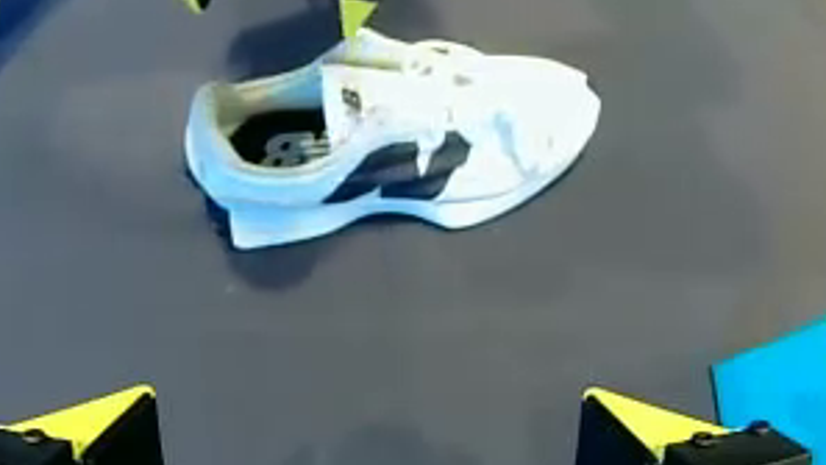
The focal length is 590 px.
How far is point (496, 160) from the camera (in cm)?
38.7
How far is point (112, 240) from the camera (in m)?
0.418
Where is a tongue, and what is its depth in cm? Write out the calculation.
Pixel: (360, 93)
Endpoints: (324, 104), (399, 104)
Size in the image = 399 - 324 = 75 px
Actual size ≈ 4.6 cm
Depth = focal length * actual size / size in the image = 590 * 4.6 / 75 = 36.2 cm
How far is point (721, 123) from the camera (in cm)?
45.2
